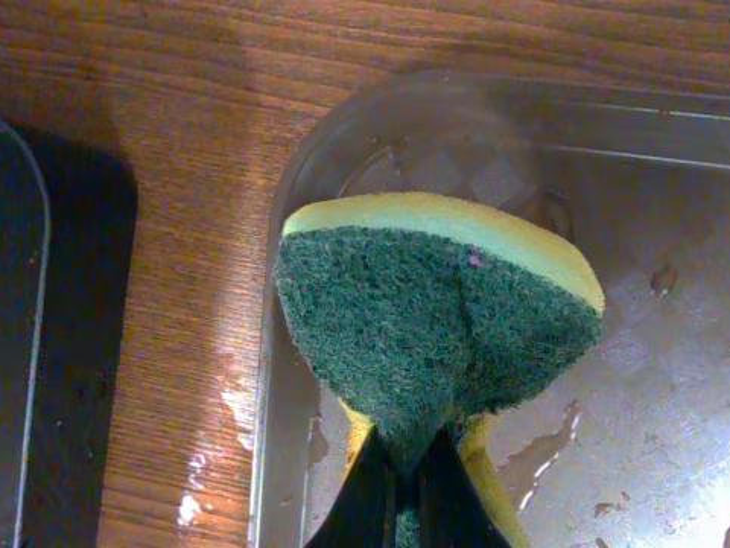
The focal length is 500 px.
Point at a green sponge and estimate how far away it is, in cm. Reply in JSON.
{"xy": [444, 302], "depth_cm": 7.7}
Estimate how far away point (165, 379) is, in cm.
17.8
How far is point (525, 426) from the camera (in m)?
0.157
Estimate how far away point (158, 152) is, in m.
0.165
